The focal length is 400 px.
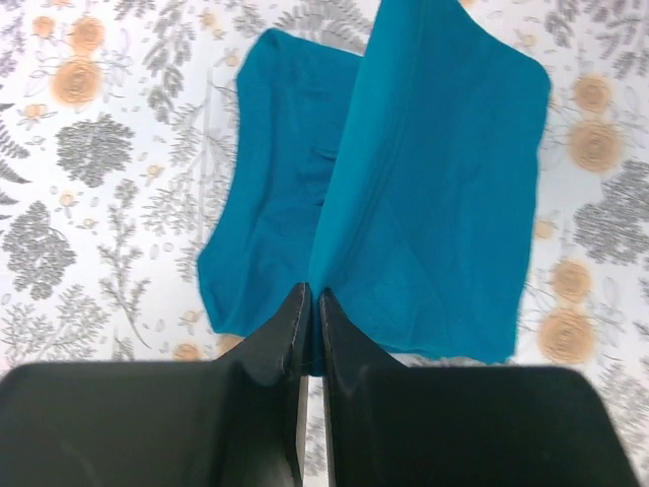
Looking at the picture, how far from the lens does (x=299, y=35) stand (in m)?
0.318

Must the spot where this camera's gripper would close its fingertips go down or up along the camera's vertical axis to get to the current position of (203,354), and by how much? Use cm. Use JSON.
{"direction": "down", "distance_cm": 6.1}

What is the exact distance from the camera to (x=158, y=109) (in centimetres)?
31.4

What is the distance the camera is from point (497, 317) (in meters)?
0.284

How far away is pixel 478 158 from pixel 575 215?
85 millimetres

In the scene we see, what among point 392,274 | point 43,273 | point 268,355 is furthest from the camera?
point 43,273

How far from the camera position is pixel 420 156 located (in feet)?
0.953

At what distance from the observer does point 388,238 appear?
0.283m

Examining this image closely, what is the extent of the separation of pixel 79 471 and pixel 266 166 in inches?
11.30

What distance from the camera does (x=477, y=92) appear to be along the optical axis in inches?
11.74

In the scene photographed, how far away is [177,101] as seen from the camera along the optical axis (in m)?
0.315

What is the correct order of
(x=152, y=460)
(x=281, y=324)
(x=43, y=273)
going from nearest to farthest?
(x=152, y=460), (x=281, y=324), (x=43, y=273)

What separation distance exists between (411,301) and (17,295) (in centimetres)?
29.7

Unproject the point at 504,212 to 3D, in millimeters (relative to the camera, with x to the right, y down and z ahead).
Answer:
(139, -26, 293)

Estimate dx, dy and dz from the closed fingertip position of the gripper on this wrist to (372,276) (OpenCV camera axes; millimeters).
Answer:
(40, 2, 128)

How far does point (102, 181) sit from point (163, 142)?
0.185ft

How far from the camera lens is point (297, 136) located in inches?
11.89

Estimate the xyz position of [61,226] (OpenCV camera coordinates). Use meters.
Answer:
(-0.198, -0.016, 0.306)

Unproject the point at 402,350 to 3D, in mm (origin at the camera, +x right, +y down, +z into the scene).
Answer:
(60, 73, 279)

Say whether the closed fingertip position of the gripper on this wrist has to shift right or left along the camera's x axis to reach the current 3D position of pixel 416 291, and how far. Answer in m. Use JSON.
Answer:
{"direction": "right", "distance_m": 0.072}

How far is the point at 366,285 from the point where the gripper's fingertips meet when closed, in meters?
0.132

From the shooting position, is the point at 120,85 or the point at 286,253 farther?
the point at 120,85

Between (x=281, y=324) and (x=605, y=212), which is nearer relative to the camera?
(x=281, y=324)

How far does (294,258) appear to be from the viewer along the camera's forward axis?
29.3 cm

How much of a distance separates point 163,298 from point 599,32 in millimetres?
398

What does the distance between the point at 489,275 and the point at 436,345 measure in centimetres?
6.4

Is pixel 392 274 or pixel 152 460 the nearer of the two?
pixel 152 460
